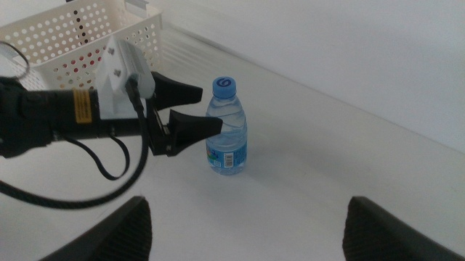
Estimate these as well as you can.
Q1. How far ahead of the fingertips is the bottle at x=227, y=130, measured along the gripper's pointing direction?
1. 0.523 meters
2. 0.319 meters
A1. 2. 0.319 meters

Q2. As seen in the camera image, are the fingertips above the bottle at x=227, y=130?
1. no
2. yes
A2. 1. no

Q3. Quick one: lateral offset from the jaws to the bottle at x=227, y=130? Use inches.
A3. 0.6 inches left

